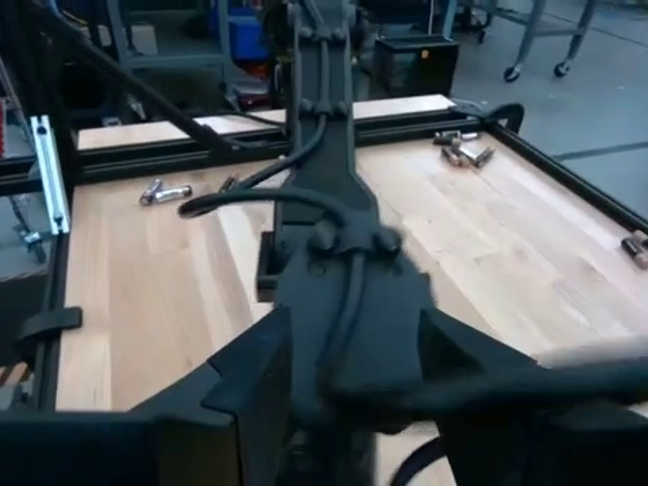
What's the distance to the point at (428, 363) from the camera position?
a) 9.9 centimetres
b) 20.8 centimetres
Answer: a)
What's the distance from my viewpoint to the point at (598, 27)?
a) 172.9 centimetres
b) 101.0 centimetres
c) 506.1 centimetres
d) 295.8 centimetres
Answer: c)
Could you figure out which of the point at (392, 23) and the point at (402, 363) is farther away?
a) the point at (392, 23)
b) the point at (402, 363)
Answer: a)
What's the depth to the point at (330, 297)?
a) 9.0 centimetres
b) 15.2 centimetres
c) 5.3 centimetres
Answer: b)
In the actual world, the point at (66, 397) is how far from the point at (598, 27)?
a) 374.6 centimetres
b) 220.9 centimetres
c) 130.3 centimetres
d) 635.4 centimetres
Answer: d)
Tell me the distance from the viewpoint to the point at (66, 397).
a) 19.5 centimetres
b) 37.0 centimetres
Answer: b)
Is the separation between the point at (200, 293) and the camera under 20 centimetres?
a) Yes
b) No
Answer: b)
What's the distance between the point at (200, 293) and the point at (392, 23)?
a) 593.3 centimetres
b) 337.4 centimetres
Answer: b)
